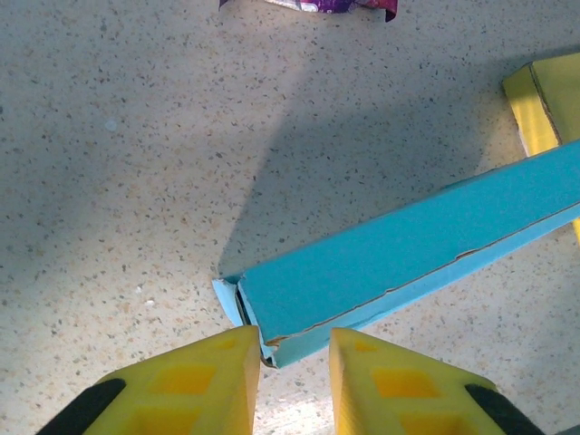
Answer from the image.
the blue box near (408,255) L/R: right
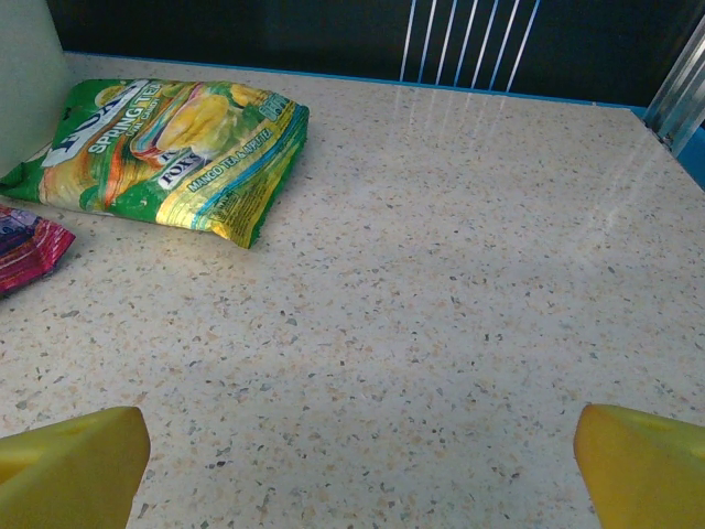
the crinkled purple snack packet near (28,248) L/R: left
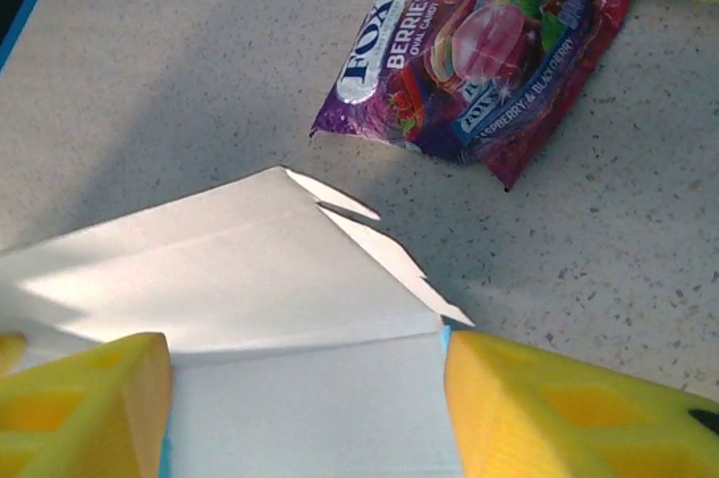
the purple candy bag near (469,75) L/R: right
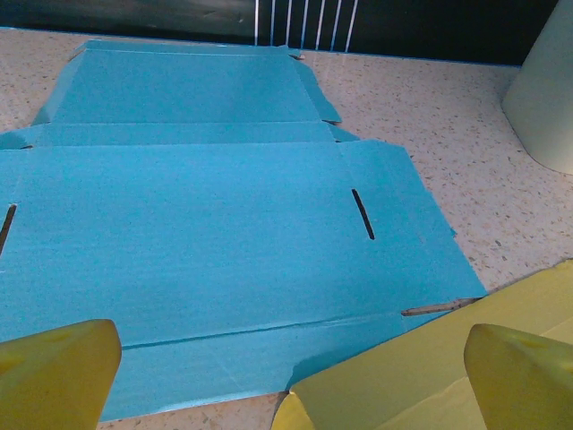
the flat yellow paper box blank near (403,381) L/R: right
